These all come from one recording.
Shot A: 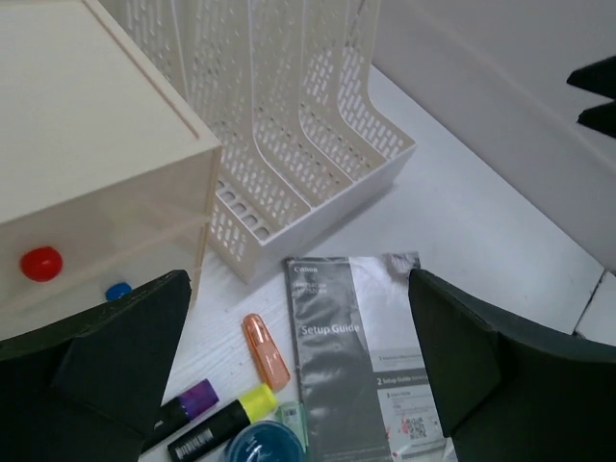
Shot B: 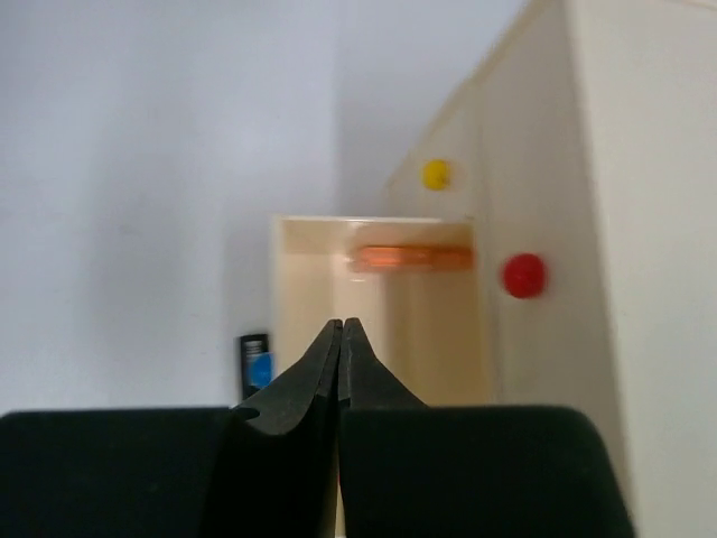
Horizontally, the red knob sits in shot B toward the right.
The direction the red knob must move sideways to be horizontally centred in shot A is right.
